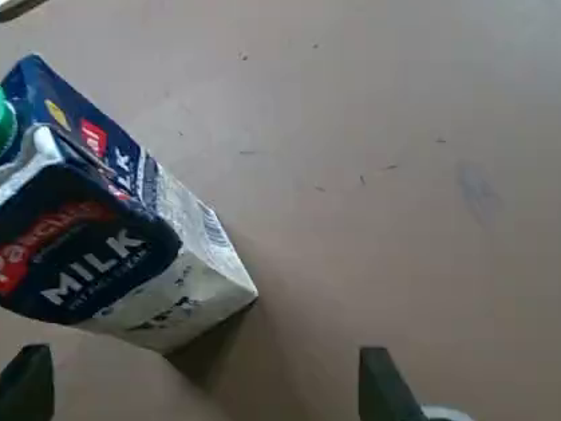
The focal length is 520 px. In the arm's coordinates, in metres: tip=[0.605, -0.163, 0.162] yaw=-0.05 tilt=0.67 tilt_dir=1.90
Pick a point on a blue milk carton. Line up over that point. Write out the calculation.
Blue milk carton: at (36, 211)
Going straight down, the gripper lands at: (306, 396)
Offset right in the picture ~ -0.052 m
Offset up in the picture ~ 0.042 m
Picture right, in the arm's axes = (cos(yaw), sin(yaw)) = (cos(-0.05), sin(-0.05)) = (0.999, -0.050)
Picture up, in the arm's axes = (-sin(yaw), cos(yaw)) = (0.050, 0.999)
Move = offset right * picture right + offset up * picture up = -0.052 * (0.999, -0.050) + 0.042 * (0.050, 0.999) = (-0.050, 0.045) m
Target = tip + move = (0.605, -0.163) + (-0.050, 0.045) = (0.555, -0.118) m
Length of the move = sqrt((-0.050)**2 + 0.045**2) = 0.067 m
Lined up to begin with (within 0.02 m)? 0.067 >= 0.02, so no
